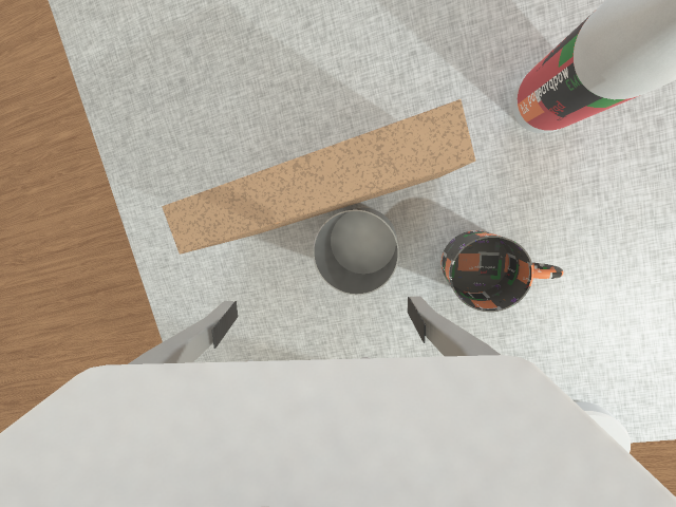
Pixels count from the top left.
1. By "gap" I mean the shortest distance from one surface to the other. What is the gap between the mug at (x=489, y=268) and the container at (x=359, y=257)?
5.5 centimeters
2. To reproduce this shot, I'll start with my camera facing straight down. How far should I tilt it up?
14 deg
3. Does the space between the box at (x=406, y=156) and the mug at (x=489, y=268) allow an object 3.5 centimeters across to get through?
yep
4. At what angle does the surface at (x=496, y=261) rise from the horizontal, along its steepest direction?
0 deg
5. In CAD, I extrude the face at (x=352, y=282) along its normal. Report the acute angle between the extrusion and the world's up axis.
90 deg
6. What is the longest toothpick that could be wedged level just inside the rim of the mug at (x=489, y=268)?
7.6 centimeters
